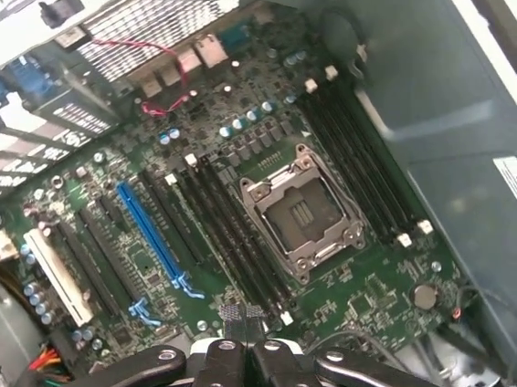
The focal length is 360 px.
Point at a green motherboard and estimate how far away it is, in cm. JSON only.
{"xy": [183, 168], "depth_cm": 28.4}
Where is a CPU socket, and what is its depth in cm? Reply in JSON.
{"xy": [307, 216], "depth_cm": 30.4}
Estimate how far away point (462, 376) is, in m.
0.32
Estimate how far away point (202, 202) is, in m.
0.30
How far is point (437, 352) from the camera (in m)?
0.32
